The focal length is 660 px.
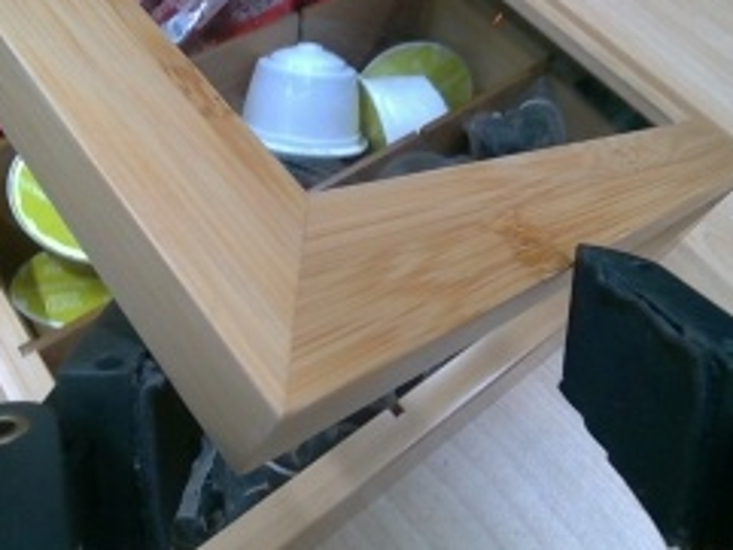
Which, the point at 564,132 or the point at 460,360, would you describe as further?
the point at 564,132

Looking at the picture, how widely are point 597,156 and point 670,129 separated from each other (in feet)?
0.196

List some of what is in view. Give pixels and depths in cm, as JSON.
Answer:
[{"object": "white capsules", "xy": [305, 101], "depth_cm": 23.1}]

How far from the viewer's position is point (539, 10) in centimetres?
26.0

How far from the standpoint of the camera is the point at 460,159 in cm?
21.7

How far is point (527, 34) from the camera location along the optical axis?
0.854 feet

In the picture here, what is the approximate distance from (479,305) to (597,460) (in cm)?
18.9

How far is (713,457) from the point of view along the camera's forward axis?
7.2 cm

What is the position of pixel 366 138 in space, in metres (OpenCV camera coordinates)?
(0.000, -0.051, 0.243)

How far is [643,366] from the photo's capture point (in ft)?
0.263

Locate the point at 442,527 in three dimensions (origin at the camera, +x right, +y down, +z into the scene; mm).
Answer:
(26, 88, 236)

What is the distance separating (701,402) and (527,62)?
21.4cm

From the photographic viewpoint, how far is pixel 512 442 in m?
0.255

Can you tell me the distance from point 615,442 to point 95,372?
0.063m

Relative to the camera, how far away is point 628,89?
0.247 metres

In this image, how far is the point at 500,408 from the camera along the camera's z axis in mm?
260

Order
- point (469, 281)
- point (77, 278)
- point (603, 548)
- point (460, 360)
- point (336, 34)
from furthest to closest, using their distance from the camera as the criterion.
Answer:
point (336, 34), point (603, 548), point (77, 278), point (460, 360), point (469, 281)

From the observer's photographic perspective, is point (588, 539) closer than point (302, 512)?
No
